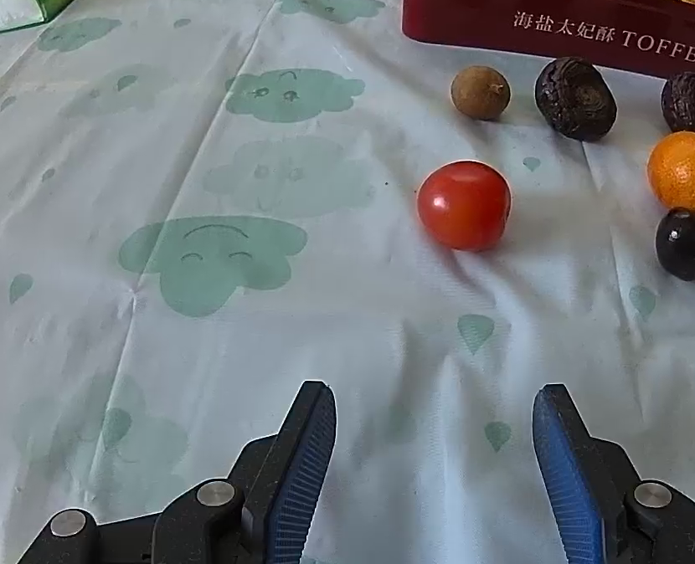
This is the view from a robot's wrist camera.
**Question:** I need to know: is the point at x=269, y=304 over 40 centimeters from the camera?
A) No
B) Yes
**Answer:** A

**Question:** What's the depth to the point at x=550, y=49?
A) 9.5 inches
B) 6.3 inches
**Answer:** A

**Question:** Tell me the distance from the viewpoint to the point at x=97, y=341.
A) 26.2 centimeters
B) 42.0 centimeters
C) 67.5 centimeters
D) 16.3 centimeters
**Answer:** D

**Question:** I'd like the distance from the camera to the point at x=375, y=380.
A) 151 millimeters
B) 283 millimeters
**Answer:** A

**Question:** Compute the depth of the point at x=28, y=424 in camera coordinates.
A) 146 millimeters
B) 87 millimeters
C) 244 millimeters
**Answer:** A

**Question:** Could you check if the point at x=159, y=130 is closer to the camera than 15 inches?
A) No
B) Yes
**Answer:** B

